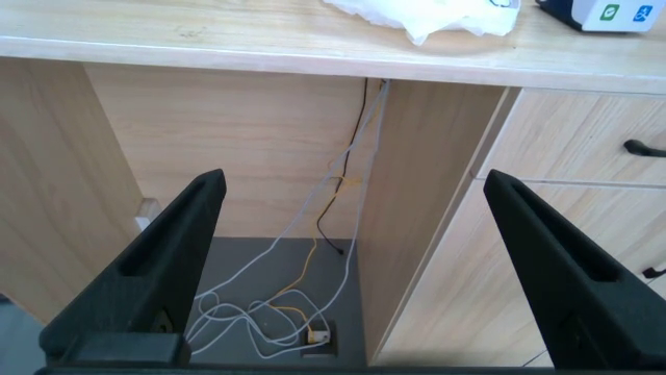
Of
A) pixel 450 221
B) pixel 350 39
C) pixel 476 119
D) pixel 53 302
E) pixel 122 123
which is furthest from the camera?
pixel 122 123

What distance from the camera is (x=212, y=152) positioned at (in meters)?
1.034

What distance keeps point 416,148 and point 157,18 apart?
0.451m

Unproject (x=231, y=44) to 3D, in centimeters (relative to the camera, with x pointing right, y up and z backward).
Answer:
(-9.4, 13.6, -32.0)

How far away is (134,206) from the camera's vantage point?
1.092 metres

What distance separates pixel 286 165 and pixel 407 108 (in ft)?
1.552

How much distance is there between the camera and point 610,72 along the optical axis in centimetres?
34.4

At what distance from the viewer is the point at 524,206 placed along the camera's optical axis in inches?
4.35

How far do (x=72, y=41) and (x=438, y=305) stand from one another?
2.255ft

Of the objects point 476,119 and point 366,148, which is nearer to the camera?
point 476,119

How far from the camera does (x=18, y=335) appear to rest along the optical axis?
1.039 meters

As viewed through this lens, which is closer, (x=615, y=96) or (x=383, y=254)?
(x=615, y=96)

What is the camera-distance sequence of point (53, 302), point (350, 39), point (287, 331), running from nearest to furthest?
point (350, 39), point (53, 302), point (287, 331)

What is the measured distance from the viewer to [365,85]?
0.885 m

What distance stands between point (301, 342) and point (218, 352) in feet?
0.838

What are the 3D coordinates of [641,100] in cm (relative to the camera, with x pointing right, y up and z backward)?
(31.1, 9.4, -35.9)

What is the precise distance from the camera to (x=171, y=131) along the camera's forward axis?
38.43 inches

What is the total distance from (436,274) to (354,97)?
0.508 metres

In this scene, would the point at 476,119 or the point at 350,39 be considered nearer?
the point at 350,39

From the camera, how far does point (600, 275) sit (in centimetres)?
8.8

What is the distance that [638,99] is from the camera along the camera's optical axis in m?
0.357

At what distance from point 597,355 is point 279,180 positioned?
1.073 metres

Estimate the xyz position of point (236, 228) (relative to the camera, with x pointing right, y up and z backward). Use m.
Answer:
(-0.360, -0.132, -1.294)
